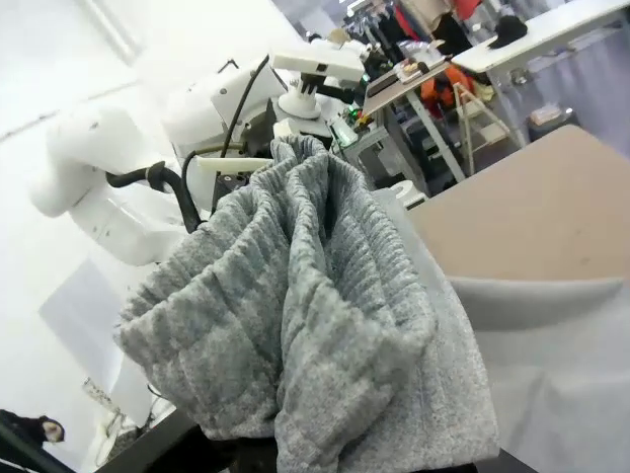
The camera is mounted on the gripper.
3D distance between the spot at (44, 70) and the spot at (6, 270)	1.99 m.
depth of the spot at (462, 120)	2.42 m.
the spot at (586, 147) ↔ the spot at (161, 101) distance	4.23 m.
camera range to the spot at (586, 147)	0.53 m.
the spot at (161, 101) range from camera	3.82 m.
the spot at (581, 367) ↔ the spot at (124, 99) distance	4.21 m.
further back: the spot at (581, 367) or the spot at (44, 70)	The spot at (44, 70).
